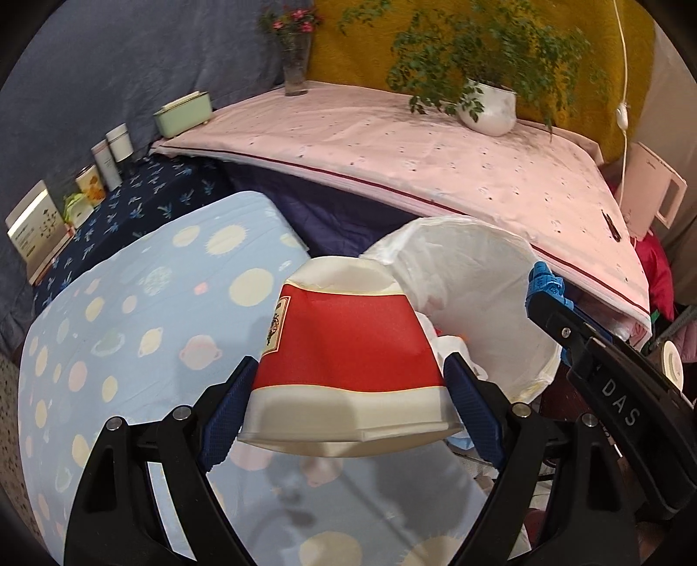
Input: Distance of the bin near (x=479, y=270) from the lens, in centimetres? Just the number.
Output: 36.9
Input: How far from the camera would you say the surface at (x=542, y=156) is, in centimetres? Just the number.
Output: 49.4
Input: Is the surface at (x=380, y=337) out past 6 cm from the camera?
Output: Yes
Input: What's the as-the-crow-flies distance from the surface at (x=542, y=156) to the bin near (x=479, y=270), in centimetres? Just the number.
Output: 44.1
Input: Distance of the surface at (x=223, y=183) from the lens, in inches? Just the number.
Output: 29.3
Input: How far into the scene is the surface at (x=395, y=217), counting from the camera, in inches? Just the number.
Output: 23.1
